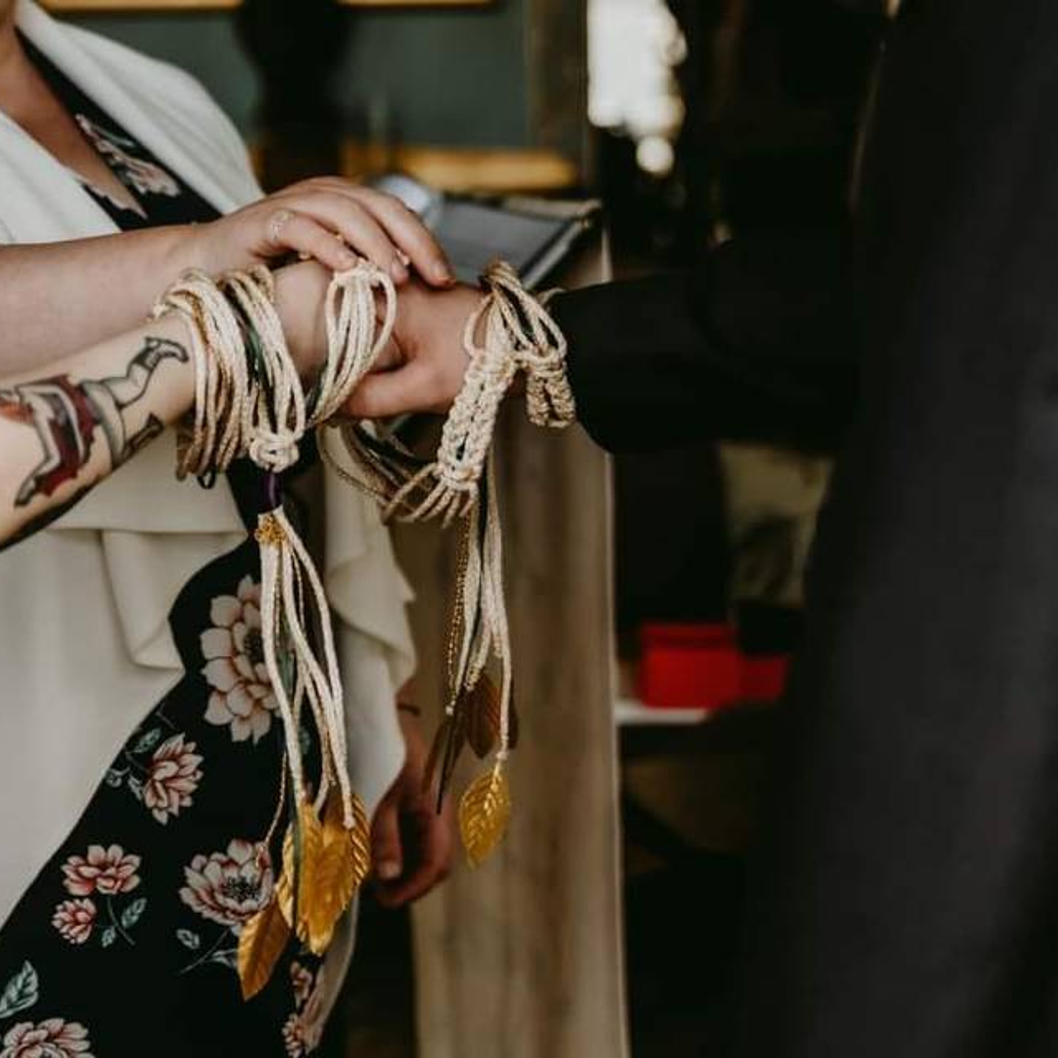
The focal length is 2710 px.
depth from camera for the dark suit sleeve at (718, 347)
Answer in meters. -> 1.86 meters
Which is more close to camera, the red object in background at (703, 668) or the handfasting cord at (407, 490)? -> the handfasting cord
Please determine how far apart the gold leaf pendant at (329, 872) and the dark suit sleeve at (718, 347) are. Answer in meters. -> 0.45 meters
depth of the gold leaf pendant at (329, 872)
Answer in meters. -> 1.83 meters
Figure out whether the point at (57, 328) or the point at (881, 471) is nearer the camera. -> the point at (881, 471)
